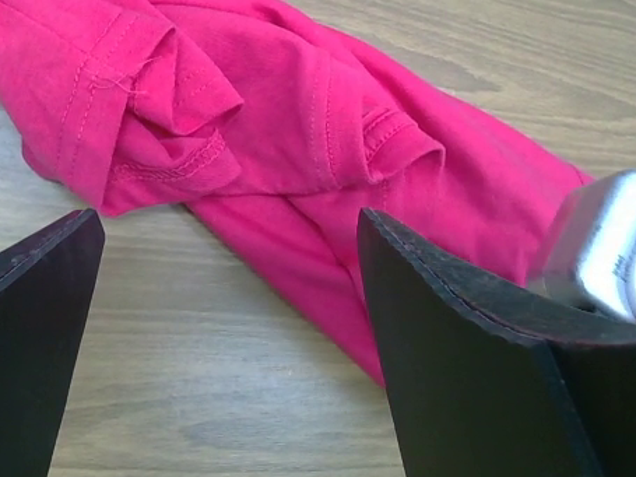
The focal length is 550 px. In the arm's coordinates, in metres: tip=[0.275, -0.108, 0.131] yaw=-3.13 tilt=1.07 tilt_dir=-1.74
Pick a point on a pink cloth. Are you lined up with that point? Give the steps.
Pink cloth: pixel (154, 83)
Where the gripper would land, going straight down: (156, 231)
Error right in the image ≈ -0.011 m
Error up in the image ≈ 0.056 m
Image right, in the arm's axes = (cos(yaw), sin(yaw)) = (cos(-3.13), sin(-3.13)) = (-1.000, -0.012)
Image up, in the arm's axes = (-sin(yaw), cos(yaw)) = (0.012, -1.000)
Move = error right * image right + error up * image up = -0.011 * (-1.000, -0.012) + 0.056 * (0.012, -1.000) = (0.012, -0.056) m
New position = tip + move = (0.275, -0.108) + (0.012, -0.056) = (0.287, -0.164) m
Length of the move = sqrt(0.012^2 + (-0.056)^2) = 0.057 m
Lined up (within 0.02 m)? 0.057 >= 0.02, so no
